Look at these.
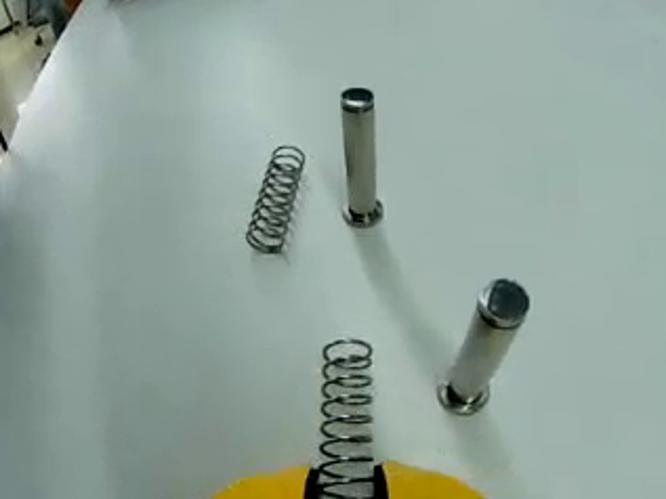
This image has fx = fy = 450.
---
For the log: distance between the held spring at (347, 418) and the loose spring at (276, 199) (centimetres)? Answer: 10.0
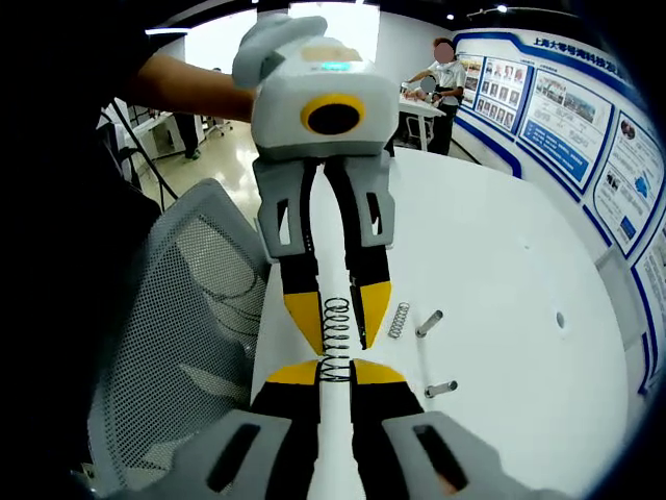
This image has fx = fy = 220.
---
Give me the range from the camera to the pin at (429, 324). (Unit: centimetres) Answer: 24.7
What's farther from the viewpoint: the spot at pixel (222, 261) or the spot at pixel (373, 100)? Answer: spot at pixel (222, 261)
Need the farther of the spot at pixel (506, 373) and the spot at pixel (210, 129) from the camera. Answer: spot at pixel (210, 129)
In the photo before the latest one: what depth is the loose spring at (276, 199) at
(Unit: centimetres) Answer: 19.2
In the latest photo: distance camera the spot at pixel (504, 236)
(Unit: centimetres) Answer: 42.9
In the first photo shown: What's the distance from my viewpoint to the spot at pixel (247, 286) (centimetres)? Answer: 17.0
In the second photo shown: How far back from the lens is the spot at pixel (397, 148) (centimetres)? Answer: 70.4
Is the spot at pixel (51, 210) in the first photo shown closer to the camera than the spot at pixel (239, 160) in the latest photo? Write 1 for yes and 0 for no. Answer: 1
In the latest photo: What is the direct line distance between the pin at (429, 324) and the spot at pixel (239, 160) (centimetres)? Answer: 276.4
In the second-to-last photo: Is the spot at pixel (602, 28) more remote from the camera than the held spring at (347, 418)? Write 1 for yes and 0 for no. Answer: 1
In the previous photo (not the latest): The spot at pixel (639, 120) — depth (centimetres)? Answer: 22.3
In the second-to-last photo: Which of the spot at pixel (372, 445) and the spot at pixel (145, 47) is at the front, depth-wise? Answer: spot at pixel (372, 445)
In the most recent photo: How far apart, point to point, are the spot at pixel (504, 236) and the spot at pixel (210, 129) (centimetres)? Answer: 452.8
